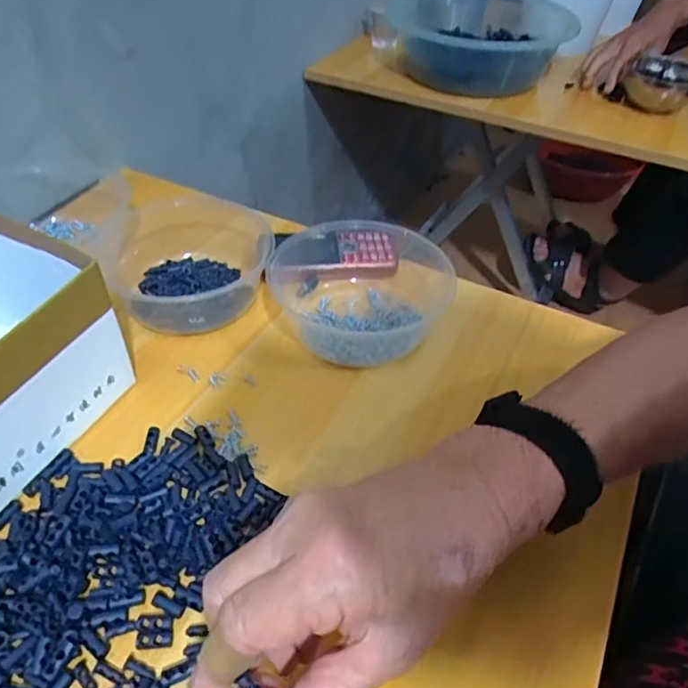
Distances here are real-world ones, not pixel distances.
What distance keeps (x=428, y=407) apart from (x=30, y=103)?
1.541 feet

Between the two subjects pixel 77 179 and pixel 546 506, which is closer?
pixel 546 506

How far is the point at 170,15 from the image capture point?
0.633 meters

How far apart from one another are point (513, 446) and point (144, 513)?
0.219 meters

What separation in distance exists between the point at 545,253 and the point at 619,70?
1.327ft

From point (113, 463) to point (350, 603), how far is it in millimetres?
230

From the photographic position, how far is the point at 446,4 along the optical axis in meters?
1.074

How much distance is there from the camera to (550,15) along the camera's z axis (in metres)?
1.017

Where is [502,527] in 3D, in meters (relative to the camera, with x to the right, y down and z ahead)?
(0.068, 0.079, 0.244)

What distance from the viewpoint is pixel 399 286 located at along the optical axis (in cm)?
51.9

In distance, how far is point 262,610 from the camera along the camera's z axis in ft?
0.684

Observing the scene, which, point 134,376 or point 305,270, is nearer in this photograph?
point 134,376

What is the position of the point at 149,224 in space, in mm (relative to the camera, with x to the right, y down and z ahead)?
(-197, -121, 582)

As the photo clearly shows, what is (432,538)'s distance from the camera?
22.9 centimetres

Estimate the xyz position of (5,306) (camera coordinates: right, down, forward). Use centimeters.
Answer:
(-27.1, -3.0, 45.9)

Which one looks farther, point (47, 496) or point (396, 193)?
point (396, 193)

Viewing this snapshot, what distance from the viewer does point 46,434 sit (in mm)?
366

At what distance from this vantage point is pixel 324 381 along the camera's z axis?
1.440 ft

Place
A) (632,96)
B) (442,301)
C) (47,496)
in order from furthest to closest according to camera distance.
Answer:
(632,96) → (442,301) → (47,496)

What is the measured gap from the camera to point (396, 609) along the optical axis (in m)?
0.216

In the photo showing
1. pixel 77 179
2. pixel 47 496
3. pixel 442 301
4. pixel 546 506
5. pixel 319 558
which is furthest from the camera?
pixel 77 179

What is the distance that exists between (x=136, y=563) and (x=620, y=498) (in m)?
0.275

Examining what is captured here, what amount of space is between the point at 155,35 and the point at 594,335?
0.555 metres
